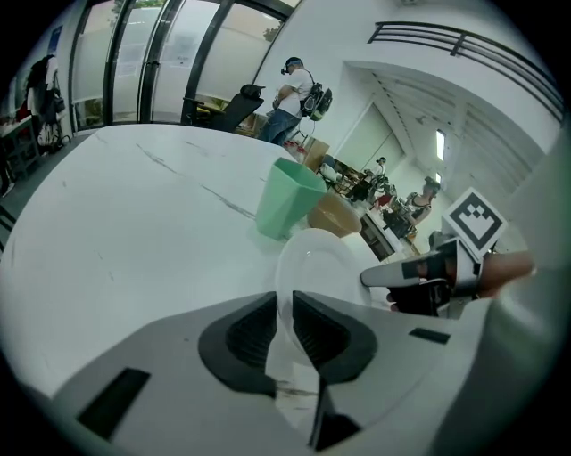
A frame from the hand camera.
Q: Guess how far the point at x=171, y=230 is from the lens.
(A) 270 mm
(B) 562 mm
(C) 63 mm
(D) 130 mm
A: D
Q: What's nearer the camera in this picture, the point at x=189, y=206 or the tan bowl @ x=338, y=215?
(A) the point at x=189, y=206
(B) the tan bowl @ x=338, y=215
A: A
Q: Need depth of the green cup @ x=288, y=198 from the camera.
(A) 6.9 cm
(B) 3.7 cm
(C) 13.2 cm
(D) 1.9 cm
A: C
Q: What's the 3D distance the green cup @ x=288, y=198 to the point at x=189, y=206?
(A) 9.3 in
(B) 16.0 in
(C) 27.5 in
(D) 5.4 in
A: D
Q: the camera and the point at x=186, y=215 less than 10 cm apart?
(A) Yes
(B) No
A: B
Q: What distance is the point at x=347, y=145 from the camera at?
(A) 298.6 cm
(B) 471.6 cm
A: A
